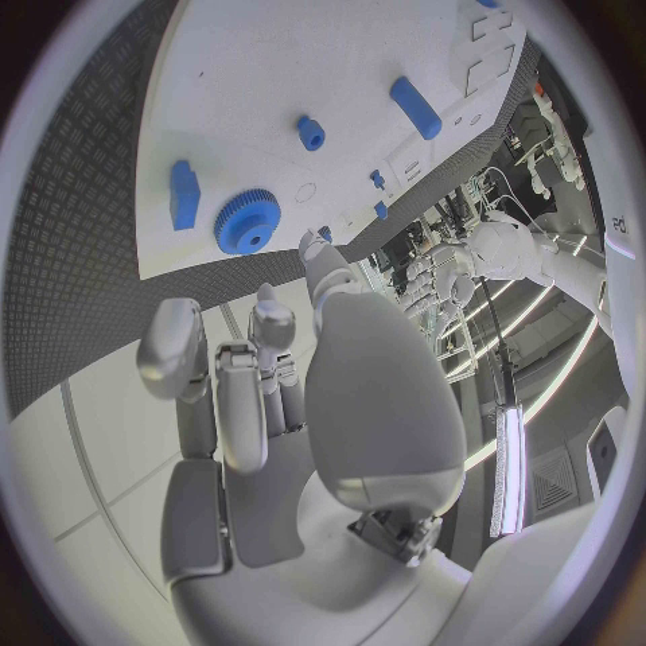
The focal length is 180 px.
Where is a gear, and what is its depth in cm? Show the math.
Pixel: (246, 222)
Edges: (221, 249), (273, 197)
Span in the image = √((273 − 221)² + (249 − 197)²) = 74 px
Physical span ≈ 5.7 cm
Distance from the camera = focal length × physical span ÷ span in the image = 180 × 5.7 ÷ 74 = 13.9 cm
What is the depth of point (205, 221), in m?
0.12
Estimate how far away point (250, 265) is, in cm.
25.2
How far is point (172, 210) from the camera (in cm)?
7.3
